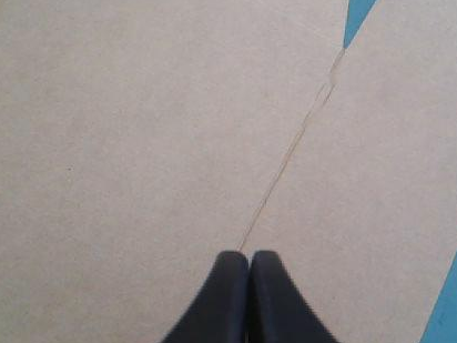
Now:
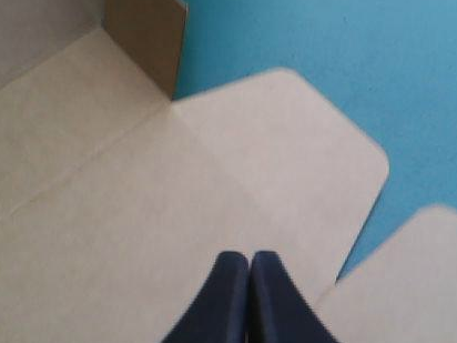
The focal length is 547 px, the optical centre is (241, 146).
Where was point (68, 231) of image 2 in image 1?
[29, 60]
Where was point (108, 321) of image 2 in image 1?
[85, 165]
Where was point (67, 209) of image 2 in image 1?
[25, 33]
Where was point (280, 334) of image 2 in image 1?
on the gripper
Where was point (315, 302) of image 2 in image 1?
[327, 139]
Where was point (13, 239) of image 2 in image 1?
out of view
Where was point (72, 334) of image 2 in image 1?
[44, 180]
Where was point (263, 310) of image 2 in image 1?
on the gripper
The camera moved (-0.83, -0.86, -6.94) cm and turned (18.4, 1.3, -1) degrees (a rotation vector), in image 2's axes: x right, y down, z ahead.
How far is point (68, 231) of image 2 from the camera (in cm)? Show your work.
Same point in image 1: (29, 60)
Lens distortion: small
Corrected for the turn = (29, 60) rotated by (-18.4, -1.3, 1) degrees = (14, 233)
Shift in x = 14 − 68 = -54 px
Pixels from centre = 14 − 241 = -227 px
Depth = (focal length × move right − pixels from centre × move ahead) / shift = (547 × (-0.83) − (-227) × (-6.94)) / (-54) = (-454.01 − 1575.38) / (-54) = -2029.39 / (-54) = 37.6 cm
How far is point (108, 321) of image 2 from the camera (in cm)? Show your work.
Same point in image 1: (85, 165)
Lens distortion: small
Corrected for the turn = (85, 165) rotated by (-18.4, -1.3, 1) degrees = (59, 347)
Shift in x = 59 − 108 = -49 px
Pixels from centre = 59 − 241 = -182 px
Depth = (focal length × move right − pixels from centre × move ahead) / shift = (547 × (-0.83) − (-182) × (-6.94)) / (-49) = (-454.01 − 1263.08) / (-49) = -1717.09 / (-49) = 35.0 cm
